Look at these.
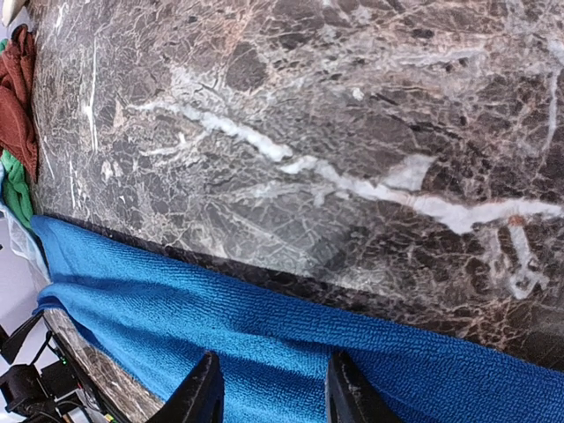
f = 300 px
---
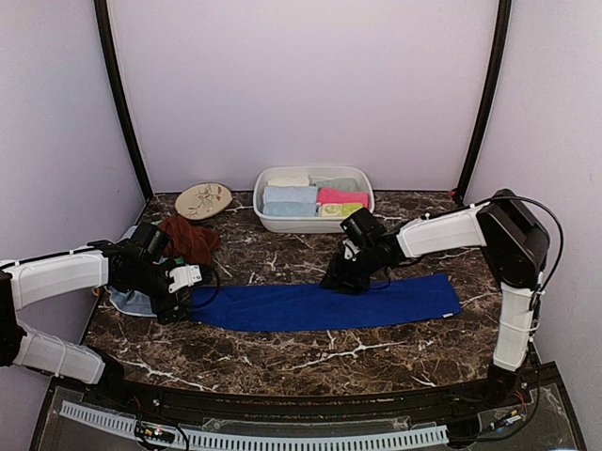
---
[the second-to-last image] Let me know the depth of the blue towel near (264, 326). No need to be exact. 10 cm.
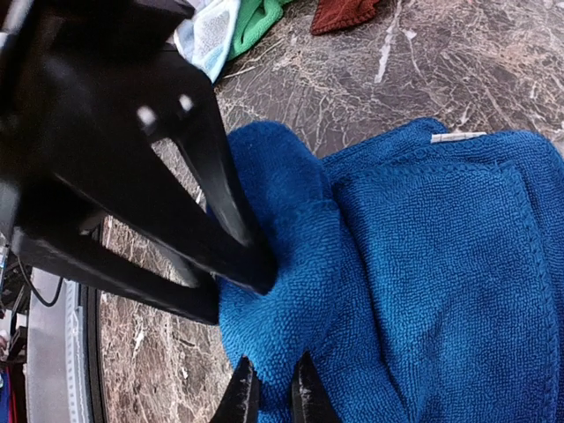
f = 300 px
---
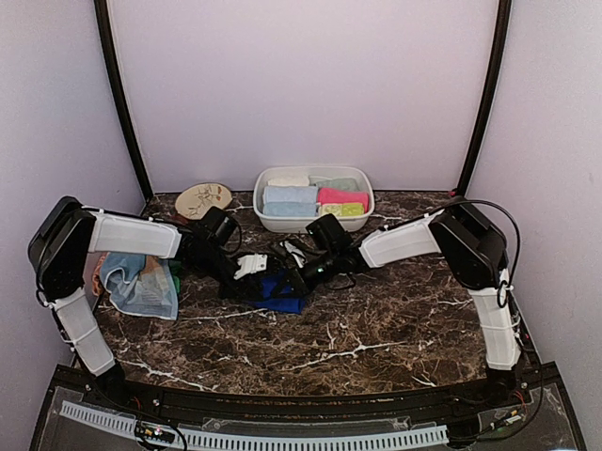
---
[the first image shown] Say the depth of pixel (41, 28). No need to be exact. 20 cm.
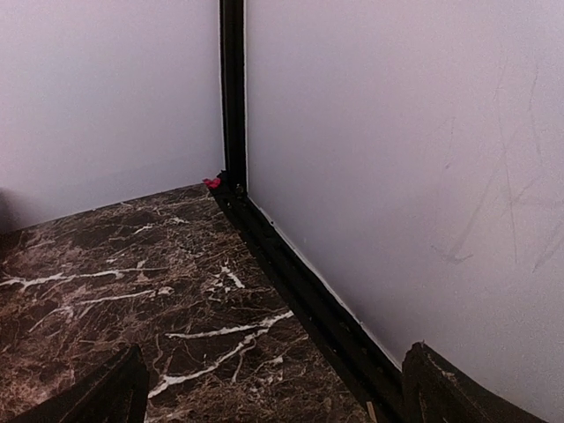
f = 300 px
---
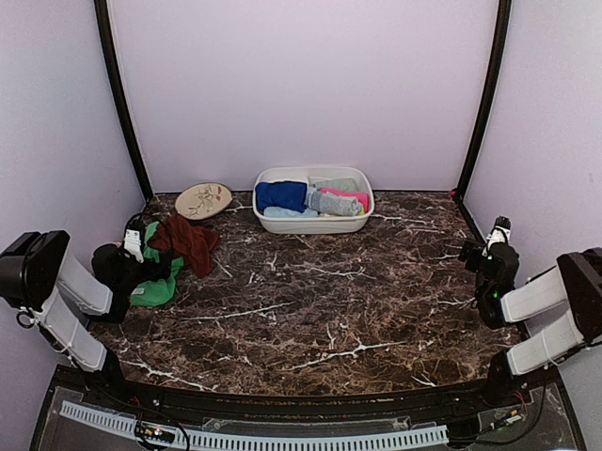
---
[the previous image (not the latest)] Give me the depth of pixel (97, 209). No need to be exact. 42 cm.
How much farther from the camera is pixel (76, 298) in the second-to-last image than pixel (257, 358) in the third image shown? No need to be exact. 19 cm.
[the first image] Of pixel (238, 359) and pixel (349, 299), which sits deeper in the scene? Pixel (238, 359).
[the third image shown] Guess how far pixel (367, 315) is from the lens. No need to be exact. 9 cm.
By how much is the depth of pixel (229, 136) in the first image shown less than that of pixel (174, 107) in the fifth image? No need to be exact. 34 cm.
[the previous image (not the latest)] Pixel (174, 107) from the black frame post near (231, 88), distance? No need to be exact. 9 cm.
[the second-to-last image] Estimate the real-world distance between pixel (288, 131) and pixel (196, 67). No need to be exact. 20 cm.
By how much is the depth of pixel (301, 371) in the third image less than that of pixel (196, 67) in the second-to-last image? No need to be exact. 35 cm.
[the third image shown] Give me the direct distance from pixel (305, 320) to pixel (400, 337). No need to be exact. 4 cm.
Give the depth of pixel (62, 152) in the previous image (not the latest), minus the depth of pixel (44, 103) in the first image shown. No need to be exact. 17 cm.
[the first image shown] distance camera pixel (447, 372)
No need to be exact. 7 cm.
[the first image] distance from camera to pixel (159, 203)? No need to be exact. 13 cm.
